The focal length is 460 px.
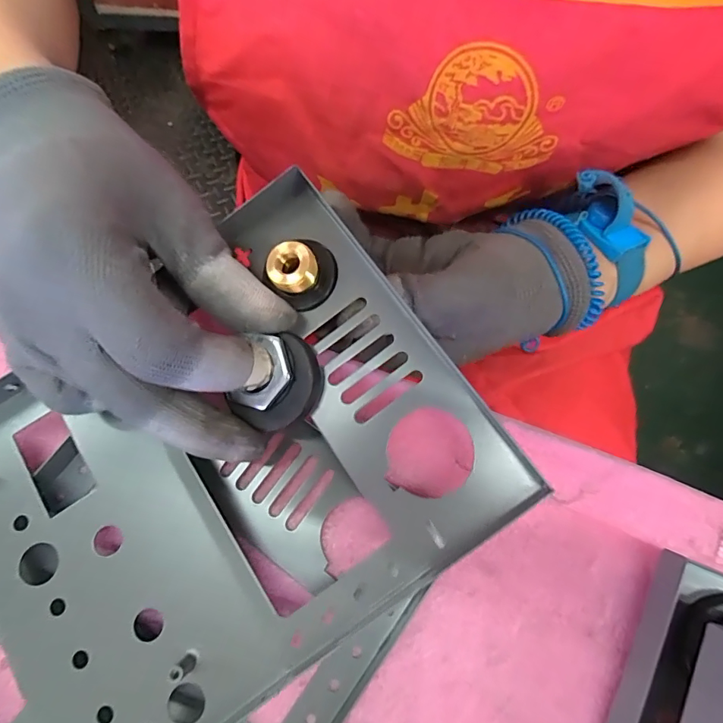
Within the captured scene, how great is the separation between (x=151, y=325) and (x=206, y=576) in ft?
0.318

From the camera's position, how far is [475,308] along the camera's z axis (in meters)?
0.195

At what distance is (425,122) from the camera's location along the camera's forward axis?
21.1 centimetres

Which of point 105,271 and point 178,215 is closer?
point 105,271

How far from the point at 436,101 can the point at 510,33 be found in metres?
0.038

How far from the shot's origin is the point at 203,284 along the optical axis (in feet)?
0.533

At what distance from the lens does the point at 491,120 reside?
200 mm

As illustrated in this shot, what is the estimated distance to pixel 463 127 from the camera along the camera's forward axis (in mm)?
204

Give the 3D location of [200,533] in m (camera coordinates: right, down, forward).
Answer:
(-0.060, 0.064, 0.174)

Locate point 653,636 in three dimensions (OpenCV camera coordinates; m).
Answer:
(0.102, 0.096, 0.159)

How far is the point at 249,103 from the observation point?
0.228 meters

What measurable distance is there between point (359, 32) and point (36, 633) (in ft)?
0.871

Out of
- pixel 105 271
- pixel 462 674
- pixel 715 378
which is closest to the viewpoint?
pixel 105 271

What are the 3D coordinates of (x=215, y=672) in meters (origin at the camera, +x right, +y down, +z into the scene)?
(-0.050, 0.107, 0.161)

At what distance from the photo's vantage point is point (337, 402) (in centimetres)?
17.4

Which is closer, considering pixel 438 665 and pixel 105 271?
pixel 105 271

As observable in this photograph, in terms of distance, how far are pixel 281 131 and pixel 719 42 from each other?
0.616 feet

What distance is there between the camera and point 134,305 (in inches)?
5.10

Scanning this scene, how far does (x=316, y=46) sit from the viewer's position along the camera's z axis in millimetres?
200

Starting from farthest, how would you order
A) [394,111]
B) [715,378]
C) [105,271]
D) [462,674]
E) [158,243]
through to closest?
[715,378]
[394,111]
[462,674]
[158,243]
[105,271]

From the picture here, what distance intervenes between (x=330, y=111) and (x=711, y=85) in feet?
0.539

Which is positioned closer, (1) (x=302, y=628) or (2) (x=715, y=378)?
(1) (x=302, y=628)

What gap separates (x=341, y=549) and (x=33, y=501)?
121 mm
